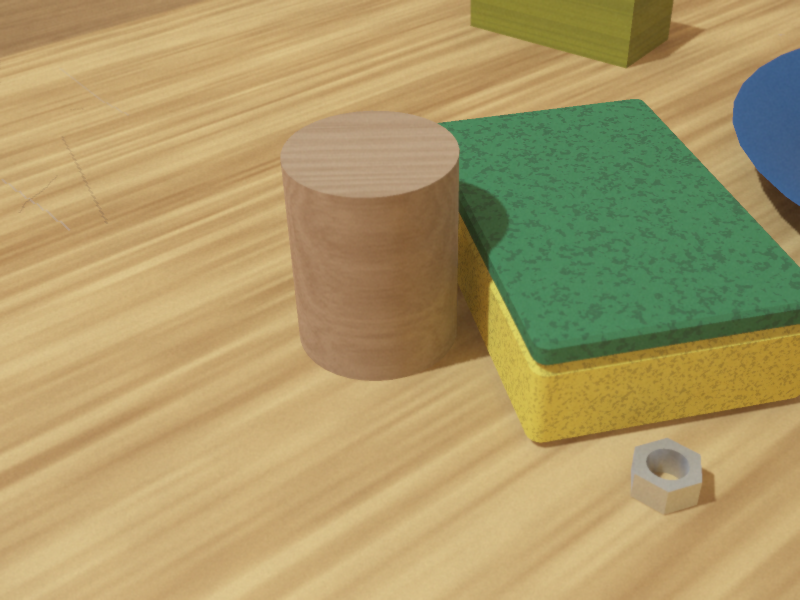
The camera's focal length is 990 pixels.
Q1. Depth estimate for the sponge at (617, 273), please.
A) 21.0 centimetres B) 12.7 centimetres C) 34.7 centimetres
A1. A) 21.0 centimetres

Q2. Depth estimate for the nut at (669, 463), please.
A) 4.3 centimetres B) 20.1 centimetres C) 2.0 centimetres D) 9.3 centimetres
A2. B) 20.1 centimetres

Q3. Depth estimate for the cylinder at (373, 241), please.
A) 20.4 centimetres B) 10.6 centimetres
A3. A) 20.4 centimetres

